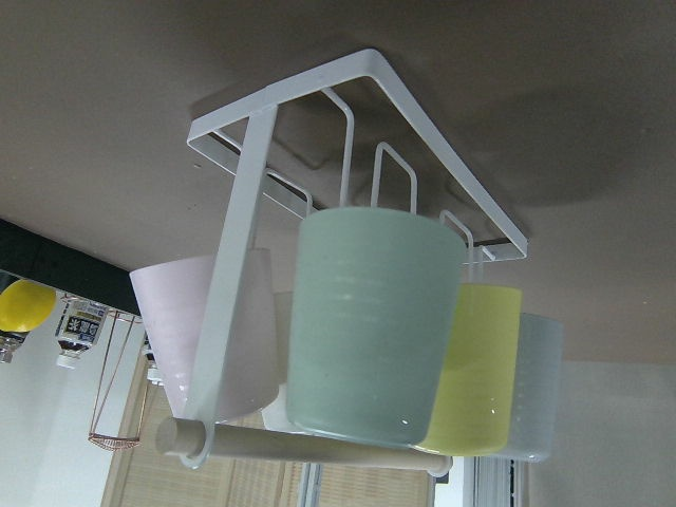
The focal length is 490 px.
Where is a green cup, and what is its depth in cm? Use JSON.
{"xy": [378, 269], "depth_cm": 18.1}
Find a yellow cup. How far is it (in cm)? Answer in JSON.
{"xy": [472, 404], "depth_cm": 23.6}
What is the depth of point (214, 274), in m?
0.22
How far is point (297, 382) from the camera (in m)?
0.19
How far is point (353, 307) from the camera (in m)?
0.18
